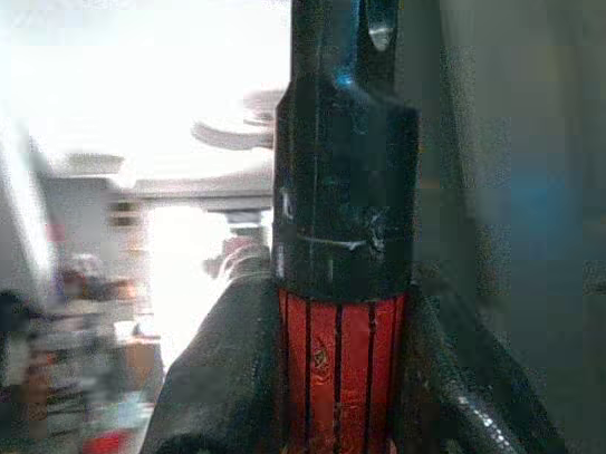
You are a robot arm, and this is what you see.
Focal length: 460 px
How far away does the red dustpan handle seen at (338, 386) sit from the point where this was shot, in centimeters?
7.3 centimeters
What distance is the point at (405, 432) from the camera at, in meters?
0.069 meters
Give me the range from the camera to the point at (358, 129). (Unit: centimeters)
6.3 centimeters
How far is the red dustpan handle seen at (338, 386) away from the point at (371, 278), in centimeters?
1.9 centimeters
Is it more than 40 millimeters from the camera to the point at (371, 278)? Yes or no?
yes
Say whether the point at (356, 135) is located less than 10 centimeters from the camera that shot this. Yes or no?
yes
